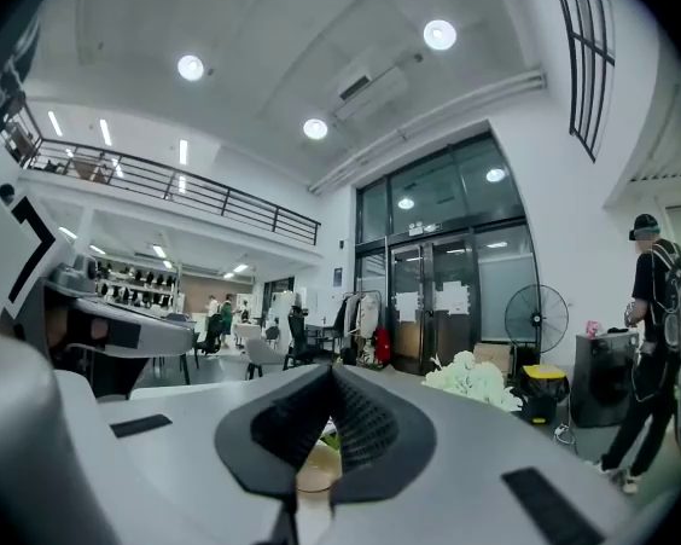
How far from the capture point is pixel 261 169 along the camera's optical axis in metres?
4.664

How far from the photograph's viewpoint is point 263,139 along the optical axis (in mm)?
4503

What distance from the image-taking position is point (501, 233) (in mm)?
2472

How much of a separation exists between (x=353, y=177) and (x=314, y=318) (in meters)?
4.172

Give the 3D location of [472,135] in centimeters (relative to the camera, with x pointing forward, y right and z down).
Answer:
(289.7, 283.0, -289.7)

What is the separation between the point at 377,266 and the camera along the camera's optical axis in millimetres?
4296

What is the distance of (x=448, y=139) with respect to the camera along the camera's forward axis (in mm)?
3150

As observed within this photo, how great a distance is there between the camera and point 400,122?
3852 mm

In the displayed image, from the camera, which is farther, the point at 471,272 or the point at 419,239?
the point at 419,239

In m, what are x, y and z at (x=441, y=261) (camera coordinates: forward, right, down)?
(3.164, 1.863, -0.204)

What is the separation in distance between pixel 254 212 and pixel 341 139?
10.140ft

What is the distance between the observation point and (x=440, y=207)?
3.397m

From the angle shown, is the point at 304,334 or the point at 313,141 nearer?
the point at 304,334

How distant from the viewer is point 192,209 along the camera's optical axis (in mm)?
2873

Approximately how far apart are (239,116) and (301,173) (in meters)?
2.506

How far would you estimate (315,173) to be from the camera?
18.939 ft

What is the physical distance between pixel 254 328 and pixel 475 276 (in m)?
6.091

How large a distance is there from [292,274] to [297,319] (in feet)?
13.455

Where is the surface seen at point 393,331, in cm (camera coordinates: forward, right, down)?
(362.3, 109.1, 122.0)

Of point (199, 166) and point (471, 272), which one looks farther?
point (199, 166)

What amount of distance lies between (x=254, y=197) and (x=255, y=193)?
0.263 meters

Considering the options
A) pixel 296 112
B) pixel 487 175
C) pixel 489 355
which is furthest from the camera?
pixel 296 112

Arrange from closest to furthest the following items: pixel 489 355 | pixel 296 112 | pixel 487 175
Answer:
pixel 489 355
pixel 487 175
pixel 296 112
